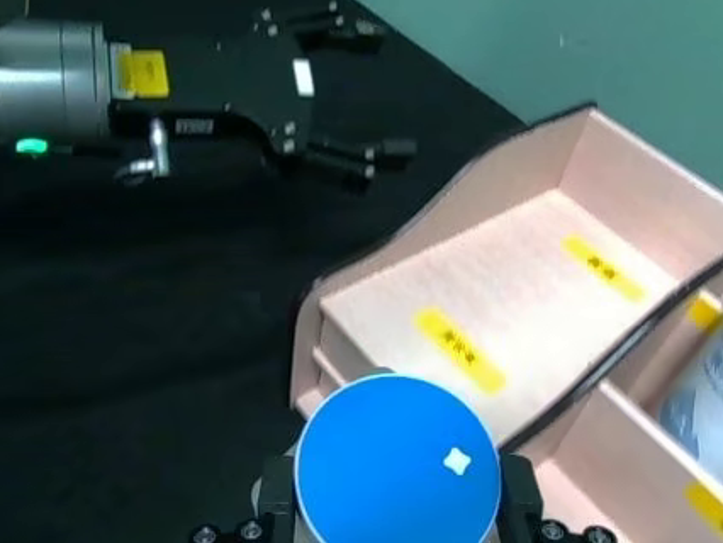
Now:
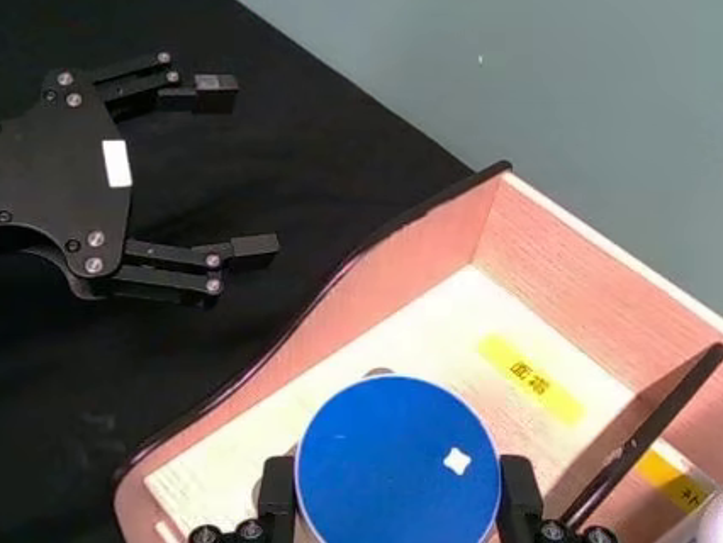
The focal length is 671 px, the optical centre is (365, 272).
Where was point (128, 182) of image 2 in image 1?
[311, 92]
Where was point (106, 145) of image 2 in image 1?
[295, 63]
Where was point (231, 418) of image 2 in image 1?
[380, 269]
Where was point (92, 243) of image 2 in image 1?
[287, 131]
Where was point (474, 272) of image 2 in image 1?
[559, 193]
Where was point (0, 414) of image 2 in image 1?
[174, 283]
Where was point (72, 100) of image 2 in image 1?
[271, 31]
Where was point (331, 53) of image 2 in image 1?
[425, 37]
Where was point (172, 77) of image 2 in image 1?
[339, 22]
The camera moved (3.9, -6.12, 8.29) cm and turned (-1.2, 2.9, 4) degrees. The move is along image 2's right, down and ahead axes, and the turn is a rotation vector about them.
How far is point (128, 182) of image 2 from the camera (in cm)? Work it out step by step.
In image 1: (311, 92)
Lens distortion: small
Corrected for the turn = (311, 92) rotated by (1.2, -2.9, -4) degrees = (263, 81)
Disparity in x = 263 − 128 = 135 px
Pixels from centre = 263 − 365 = -102 px
Depth = (focal length × move right − pixels from centre × move ahead) ÷ disparity = (671 × 3.9 − (-102) × 8.29) ÷ 135 = (2616.9 − (-845.58)) ÷ 135 = 3462.48 ÷ 135 = 25.6 cm
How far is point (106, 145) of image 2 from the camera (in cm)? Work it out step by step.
In image 1: (295, 63)
Lens distortion: small
Corrected for the turn = (295, 63) rotated by (1.2, -2.9, -4) degrees = (245, 53)
Disparity in x = 245 − 106 = 139 px
Pixels from centre = 245 − 365 = -120 px
Depth = (focal length × move right − pixels from centre × move ahead) ÷ disparity = (671 × 3.9 − (-120) × 8.29) ÷ 139 = (2616.9 − (-994.8)) ÷ 139 = 3611.7 ÷ 139 = 26.0 cm
